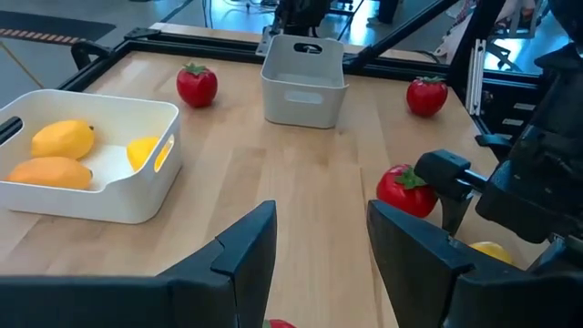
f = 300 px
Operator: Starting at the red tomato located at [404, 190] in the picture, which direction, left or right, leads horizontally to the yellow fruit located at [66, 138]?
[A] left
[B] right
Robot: [A]
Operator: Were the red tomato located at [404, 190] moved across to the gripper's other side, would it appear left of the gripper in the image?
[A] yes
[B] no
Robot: [A]
